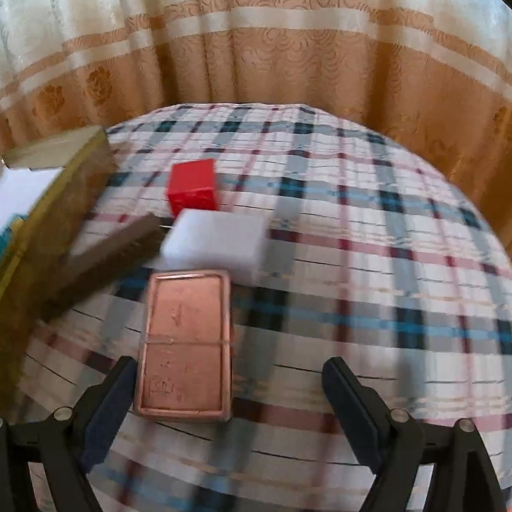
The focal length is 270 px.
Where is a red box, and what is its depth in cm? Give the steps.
Pixel: (192, 185)
Opposite edges: (165, 192), (216, 183)
Apparent size = √((216 - 165)² + (192 - 183)²) = 52 px
True size ≈ 3.2 cm
Distance from the camera = focal length × true size / apparent size = 270 × 3.2 / 52 = 16.6 cm
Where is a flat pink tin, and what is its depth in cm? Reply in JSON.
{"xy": [183, 343], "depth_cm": 11.1}
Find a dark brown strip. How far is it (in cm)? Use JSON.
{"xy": [114, 253], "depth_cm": 14.0}
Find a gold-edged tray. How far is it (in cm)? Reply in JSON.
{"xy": [63, 215], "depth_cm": 16.9}
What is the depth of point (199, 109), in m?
0.287
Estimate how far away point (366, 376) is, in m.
0.111
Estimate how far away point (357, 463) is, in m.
0.088
